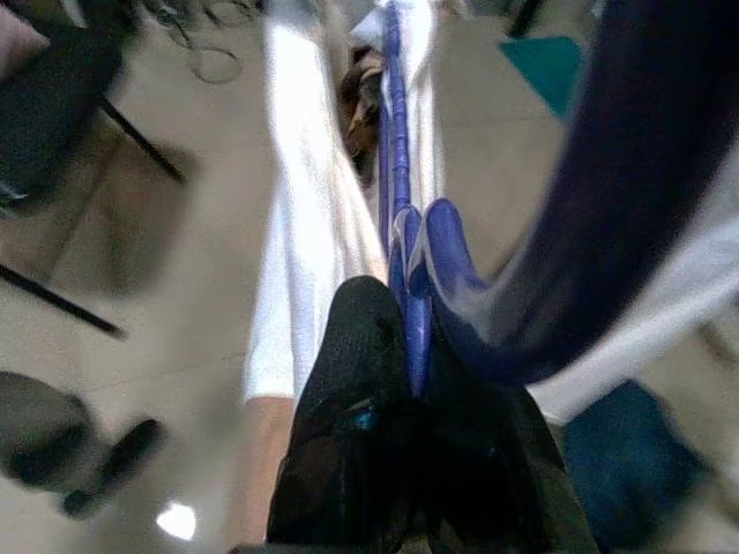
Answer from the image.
**Question:** Please identify which of the spot at pixel (575, 259) and the spot at pixel (74, 501) is nearest the camera.
1) the spot at pixel (575, 259)
2) the spot at pixel (74, 501)
**Answer:** 1

**Question:** Am I right that the spot at pixel (402, 367) is closer to the camera than the spot at pixel (128, 394), or not?
1) Yes
2) No
**Answer:** 1

**Question:** please estimate depth for the spot at pixel (532, 264)
1) 2.8 inches
2) 5.4 inches
**Answer:** 1

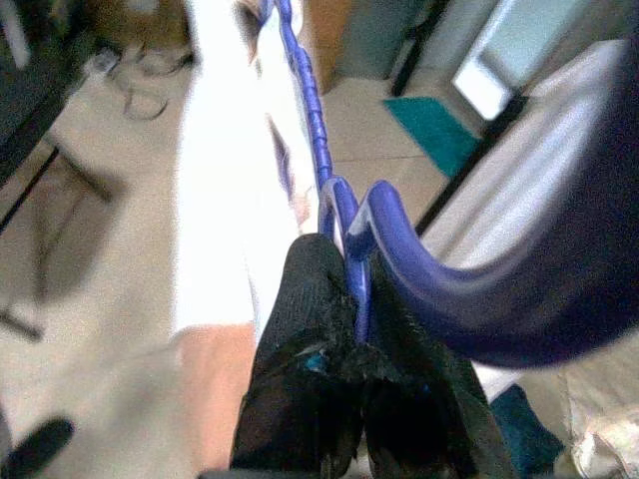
**Question:** Am I right that the spot at pixel (341, 240) is closer to the camera than the spot at pixel (351, 447), or not?
1) Yes
2) No
**Answer:** 2

**Question:** please estimate depth for the spot at pixel (349, 279)
1) 4.8 inches
2) 2.9 inches
**Answer:** 2

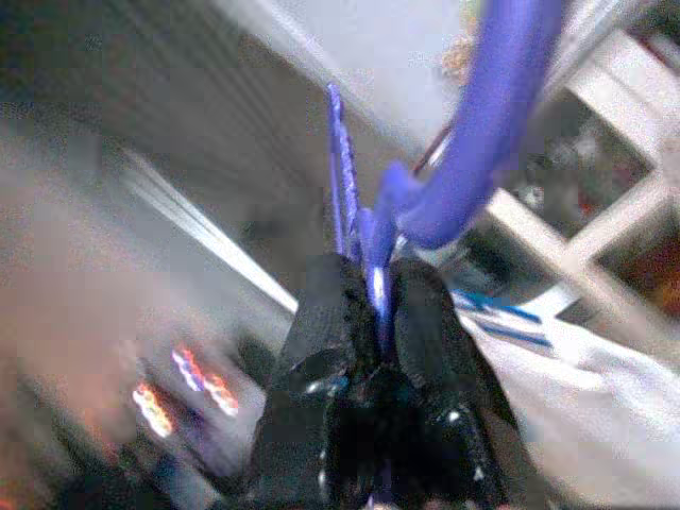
**Question:** Am I right that the spot at pixel (607, 21) is closer to the camera than the spot at pixel (384, 241), or not?
1) No
2) Yes
**Answer:** 1

**Question:** please estimate depth for the spot at pixel (596, 213)
1) 119.1 inches
2) 20.0 inches
3) 36.2 inches
4) 65.7 inches
**Answer:** 3

